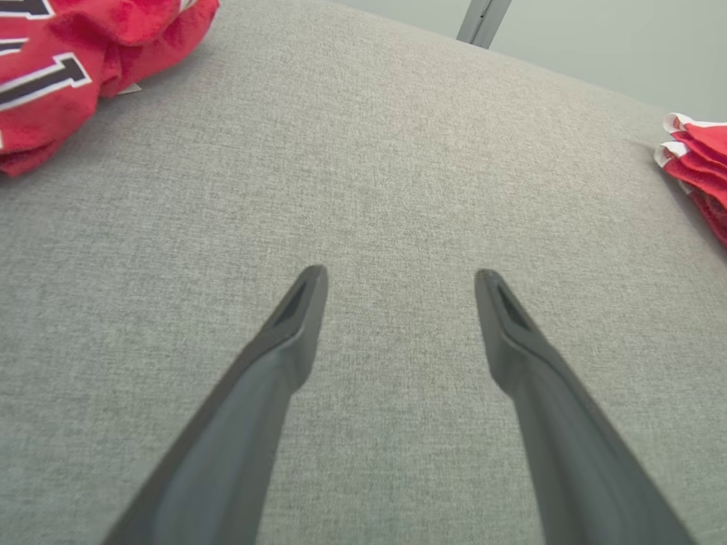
Pixel (338, 375) is at a depth of 0.153 meters.
The camera sees pixel (214, 200) at a depth of 0.177 meters.
Looking through the camera, pixel (499, 216) is about 0.217 meters away.
The range from the camera to pixel (121, 80) is 0.183 meters.
In this image, the depth of pixel (553, 327) is roughly 0.186 meters.
